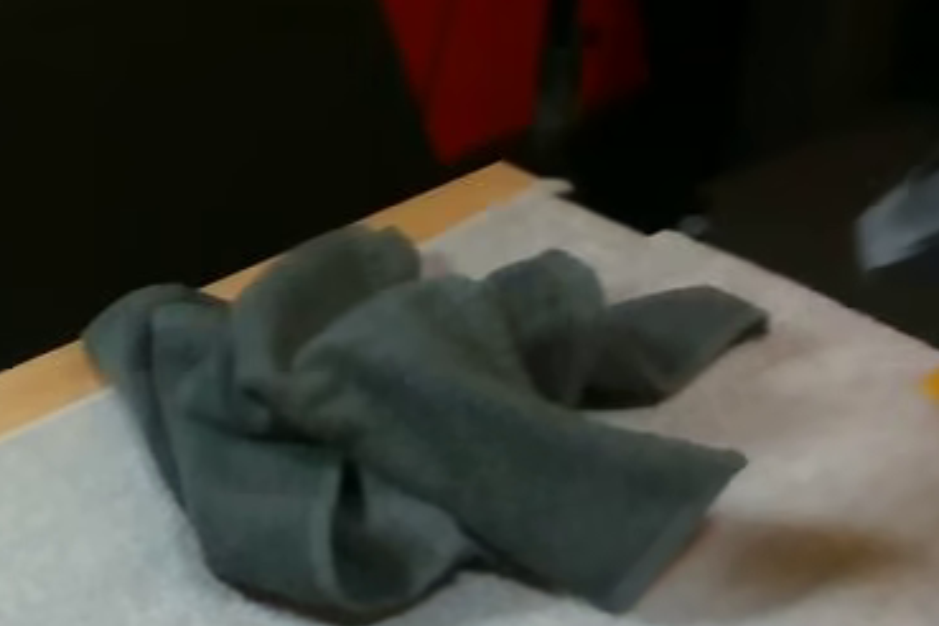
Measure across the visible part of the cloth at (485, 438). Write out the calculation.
True size ≈ 28.5 cm
Opposite edges: (121, 391), (737, 471)
Size in pixels = √((737 - 121)² + (471 - 391)²) = 621 px
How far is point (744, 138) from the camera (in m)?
1.47
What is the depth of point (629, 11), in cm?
144.9
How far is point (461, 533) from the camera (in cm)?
62.1
